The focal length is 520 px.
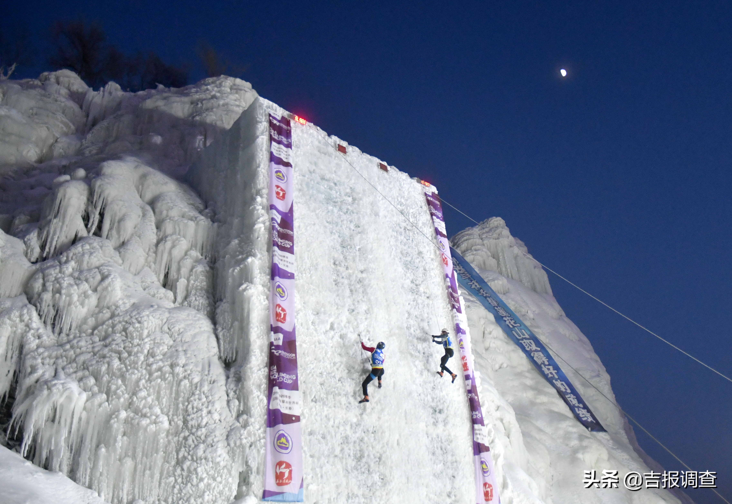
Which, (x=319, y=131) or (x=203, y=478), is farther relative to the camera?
(x=319, y=131)

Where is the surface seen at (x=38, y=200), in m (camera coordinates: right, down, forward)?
(-6.23, -0.98, 9.84)

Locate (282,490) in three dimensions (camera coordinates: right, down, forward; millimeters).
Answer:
(-1013, 2882, 6262)

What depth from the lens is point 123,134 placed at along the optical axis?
45.4 feet

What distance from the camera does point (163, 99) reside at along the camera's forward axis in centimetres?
1442

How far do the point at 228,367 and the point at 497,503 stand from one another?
5248mm

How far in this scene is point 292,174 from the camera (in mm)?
8984

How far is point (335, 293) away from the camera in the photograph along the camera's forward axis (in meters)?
8.55

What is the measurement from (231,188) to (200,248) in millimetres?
1228

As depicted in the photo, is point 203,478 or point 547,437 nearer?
point 203,478

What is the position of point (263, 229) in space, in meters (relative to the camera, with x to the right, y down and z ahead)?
(-1.59, -0.34, 8.05)

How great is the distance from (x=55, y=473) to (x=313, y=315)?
381cm

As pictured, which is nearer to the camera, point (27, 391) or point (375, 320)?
point (27, 391)

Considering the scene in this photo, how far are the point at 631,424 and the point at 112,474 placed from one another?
2392cm

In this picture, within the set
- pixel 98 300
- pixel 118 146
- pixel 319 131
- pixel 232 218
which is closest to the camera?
pixel 98 300

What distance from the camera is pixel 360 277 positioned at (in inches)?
358

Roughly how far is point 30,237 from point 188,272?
2.28 metres

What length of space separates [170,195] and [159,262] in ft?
4.92

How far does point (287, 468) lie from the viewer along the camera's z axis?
21.0 feet

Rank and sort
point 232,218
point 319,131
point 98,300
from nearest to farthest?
point 98,300 → point 232,218 → point 319,131

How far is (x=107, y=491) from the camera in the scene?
225 inches

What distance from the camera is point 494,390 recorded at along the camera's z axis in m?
12.2

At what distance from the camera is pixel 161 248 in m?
8.30
